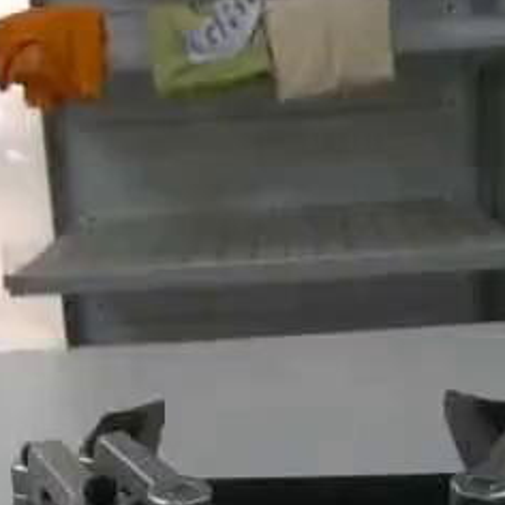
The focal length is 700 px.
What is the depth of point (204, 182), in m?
1.516
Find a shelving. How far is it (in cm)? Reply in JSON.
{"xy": [324, 242], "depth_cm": 124.6}
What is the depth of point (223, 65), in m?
1.084
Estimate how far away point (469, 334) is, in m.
0.621
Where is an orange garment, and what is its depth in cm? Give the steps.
Location: (50, 43)
Edges: (48, 7), (48, 108)
Size in pixels = 108 - 7 = 101 px
True size ≈ 15.4 cm
Distance = focal length × true size / size in pixels = 700 × 15.4 / 101 = 106.7 cm
